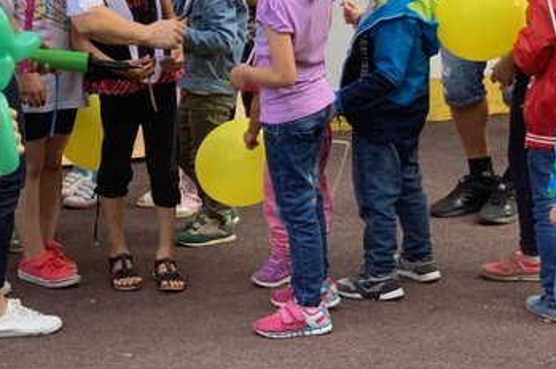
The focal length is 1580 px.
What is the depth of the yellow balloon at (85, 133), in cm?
585.9
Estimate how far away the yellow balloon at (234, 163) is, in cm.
556.6
